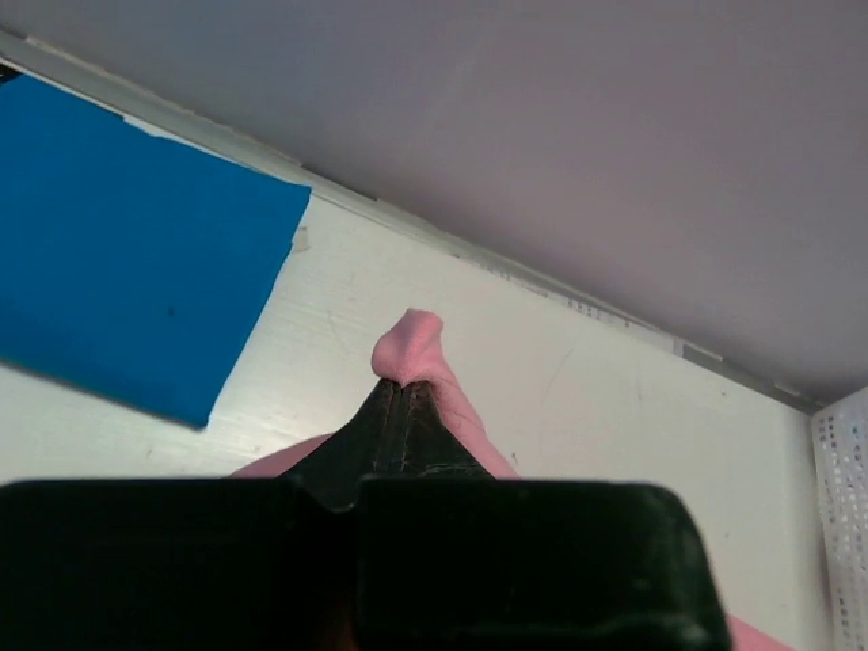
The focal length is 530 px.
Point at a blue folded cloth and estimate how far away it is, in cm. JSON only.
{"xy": [122, 258], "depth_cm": 35.4}
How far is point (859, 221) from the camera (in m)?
0.418
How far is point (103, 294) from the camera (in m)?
0.343
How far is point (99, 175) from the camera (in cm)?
36.7
